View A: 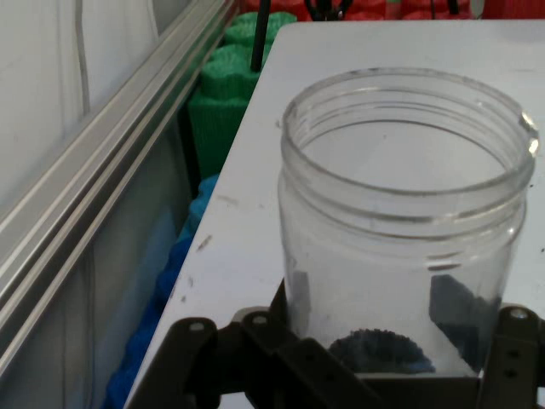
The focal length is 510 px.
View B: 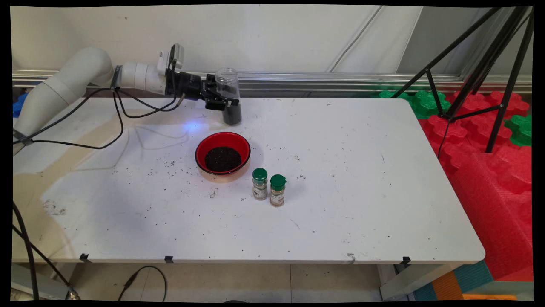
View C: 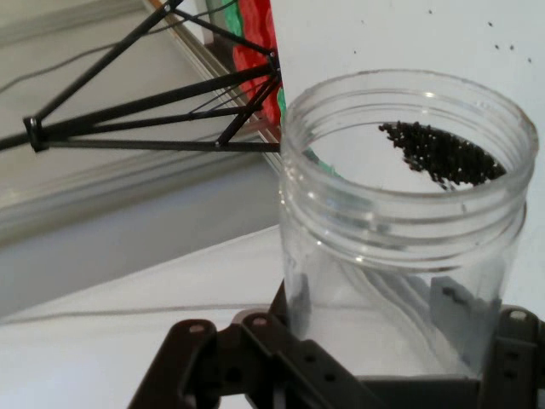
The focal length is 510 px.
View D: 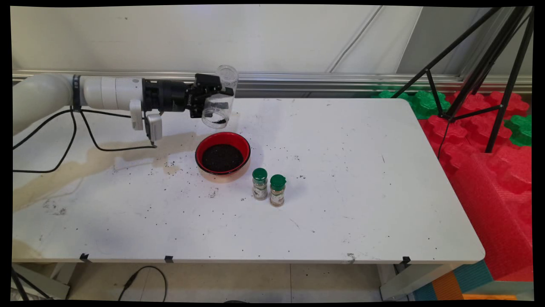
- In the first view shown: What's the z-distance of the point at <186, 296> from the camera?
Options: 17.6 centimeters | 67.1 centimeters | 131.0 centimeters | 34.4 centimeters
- 34.4 centimeters
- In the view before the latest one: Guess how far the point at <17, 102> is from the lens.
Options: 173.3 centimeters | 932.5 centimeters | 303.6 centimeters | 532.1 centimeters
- 173.3 centimeters
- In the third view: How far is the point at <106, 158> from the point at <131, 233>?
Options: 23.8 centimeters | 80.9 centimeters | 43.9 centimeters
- 23.8 centimeters
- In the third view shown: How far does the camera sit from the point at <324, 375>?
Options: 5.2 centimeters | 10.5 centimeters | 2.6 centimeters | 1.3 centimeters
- 10.5 centimeters
